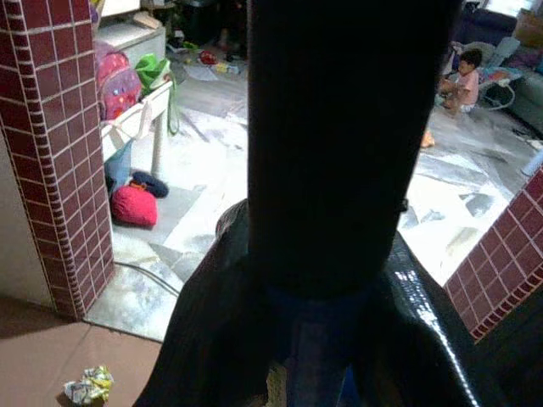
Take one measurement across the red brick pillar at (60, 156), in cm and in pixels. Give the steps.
True size ≈ 17.5 cm
Endpoints: (12, 161), (100, 153)
Apparent size = √((100 - 12)² + (161 - 153)²) = 88 px
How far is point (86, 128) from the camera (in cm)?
67.3
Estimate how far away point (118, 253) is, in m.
1.05
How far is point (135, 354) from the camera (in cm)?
83.7
